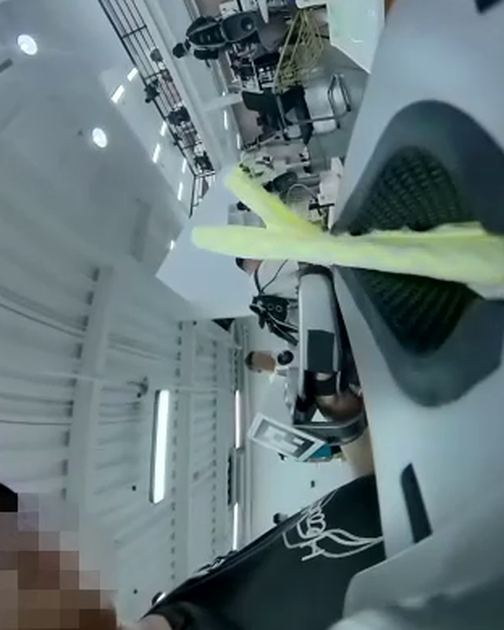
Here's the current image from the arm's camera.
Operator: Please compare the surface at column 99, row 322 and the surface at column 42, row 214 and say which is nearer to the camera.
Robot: The surface at column 42, row 214
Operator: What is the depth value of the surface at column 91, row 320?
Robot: 1.89 meters
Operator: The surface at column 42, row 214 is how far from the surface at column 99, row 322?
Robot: 1.02 meters
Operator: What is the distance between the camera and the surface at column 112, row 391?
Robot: 2.22 meters
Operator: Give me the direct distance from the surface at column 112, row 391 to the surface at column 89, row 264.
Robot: 1.27 meters
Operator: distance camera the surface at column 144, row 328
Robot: 2.82 meters
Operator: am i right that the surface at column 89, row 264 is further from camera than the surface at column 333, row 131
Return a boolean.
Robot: False
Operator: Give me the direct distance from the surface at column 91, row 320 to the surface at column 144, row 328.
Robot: 0.94 meters
